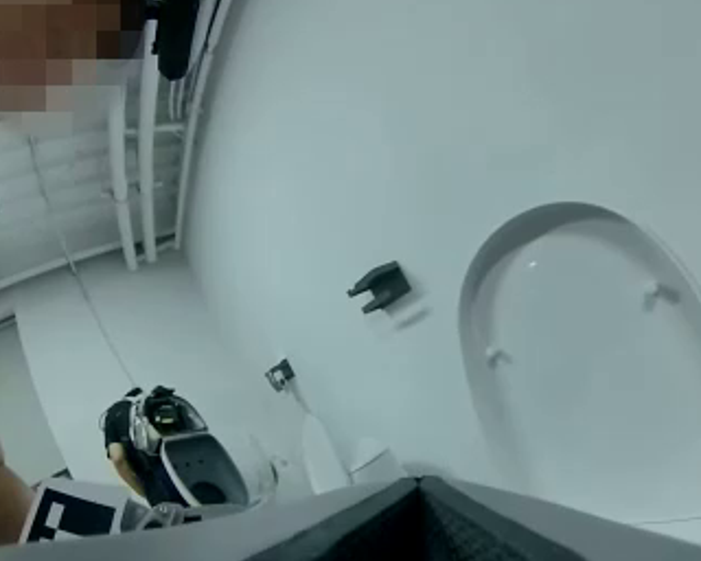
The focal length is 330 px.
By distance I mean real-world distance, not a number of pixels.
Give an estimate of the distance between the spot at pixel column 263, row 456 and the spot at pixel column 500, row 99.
225 cm
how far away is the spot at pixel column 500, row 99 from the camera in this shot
61 cm
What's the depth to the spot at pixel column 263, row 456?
200 cm
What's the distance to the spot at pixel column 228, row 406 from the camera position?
247 cm
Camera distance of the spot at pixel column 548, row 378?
41 cm
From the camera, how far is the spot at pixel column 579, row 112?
49 cm
